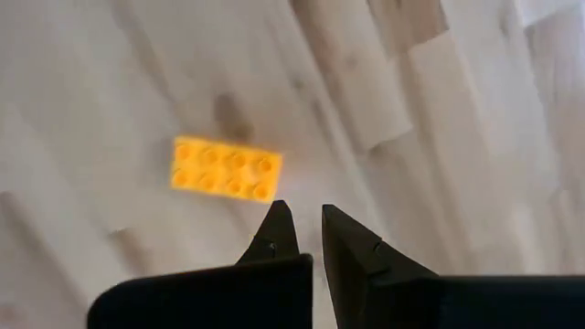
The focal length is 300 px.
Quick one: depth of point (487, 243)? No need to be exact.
0.22 m
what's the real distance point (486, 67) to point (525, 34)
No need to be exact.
0.03 m
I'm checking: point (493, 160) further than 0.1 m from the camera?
yes
